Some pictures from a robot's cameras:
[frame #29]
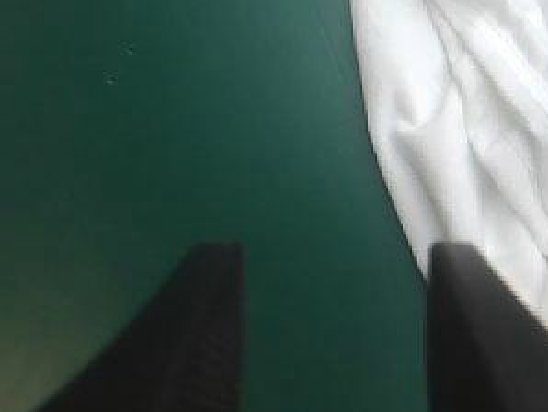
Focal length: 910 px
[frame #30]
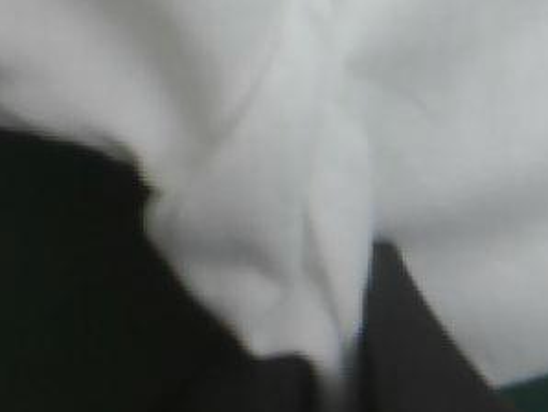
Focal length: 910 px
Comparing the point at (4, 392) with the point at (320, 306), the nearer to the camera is the point at (320, 306).
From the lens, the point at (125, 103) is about 10.6 cm away.
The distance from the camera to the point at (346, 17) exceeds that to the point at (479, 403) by 2.3 cm.
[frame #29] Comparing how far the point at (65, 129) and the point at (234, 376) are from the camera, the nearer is the point at (234, 376).
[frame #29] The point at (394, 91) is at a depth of 32.8 cm.
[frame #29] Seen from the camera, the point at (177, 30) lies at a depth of 34.5 cm.
